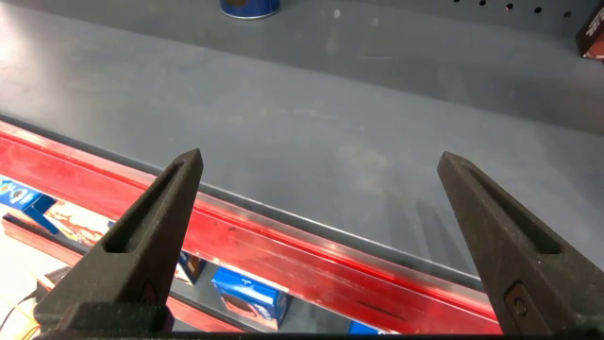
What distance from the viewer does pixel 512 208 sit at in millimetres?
91

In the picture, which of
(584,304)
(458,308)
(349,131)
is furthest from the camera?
(349,131)

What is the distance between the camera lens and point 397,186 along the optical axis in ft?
0.573

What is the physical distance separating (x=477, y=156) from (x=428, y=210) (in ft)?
0.184

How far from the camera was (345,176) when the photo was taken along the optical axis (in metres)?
0.180

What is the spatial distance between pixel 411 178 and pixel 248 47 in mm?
175

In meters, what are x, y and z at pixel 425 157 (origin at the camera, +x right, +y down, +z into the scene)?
(0.075, -0.008, 0.188)

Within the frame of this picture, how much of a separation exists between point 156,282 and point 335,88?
7.30 inches

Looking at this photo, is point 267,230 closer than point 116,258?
No

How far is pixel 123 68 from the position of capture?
248 millimetres

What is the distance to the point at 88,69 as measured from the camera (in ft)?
0.816

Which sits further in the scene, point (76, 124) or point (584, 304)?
point (76, 124)

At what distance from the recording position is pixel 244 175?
0.596ft

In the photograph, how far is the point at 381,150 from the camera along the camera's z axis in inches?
7.56

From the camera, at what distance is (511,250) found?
8.1cm

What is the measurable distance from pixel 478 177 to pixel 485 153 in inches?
4.04

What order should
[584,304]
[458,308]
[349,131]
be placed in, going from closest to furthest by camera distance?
[584,304] < [458,308] < [349,131]

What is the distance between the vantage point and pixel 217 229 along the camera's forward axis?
169 mm

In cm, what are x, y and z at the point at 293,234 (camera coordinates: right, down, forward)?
(-0.4, 3.3, 15.8)

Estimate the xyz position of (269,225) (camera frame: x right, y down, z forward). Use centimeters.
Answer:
(-1.6, 2.9, 16.1)

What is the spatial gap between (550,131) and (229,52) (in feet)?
0.798

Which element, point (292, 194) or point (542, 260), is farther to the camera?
point (292, 194)

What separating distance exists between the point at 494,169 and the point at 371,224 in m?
0.087
